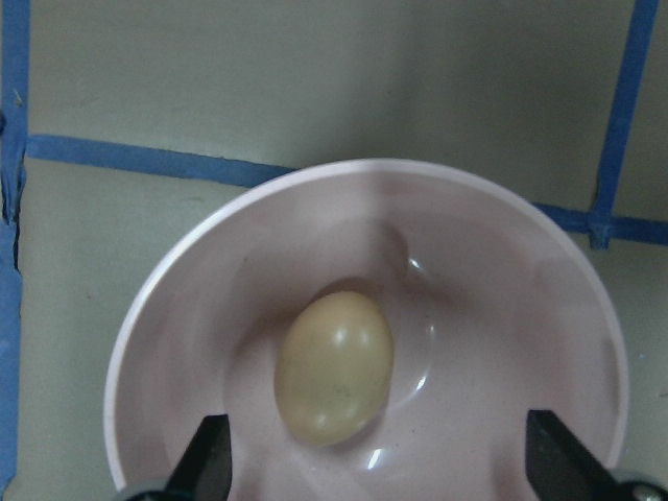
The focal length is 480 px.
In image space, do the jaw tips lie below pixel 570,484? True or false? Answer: false
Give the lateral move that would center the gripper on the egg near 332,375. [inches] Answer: left 0.5
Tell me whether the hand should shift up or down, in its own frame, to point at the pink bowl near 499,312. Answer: up
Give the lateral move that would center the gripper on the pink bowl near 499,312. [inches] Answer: right 1.8
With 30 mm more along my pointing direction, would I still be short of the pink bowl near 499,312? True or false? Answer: false
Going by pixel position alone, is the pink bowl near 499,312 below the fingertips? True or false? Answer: false
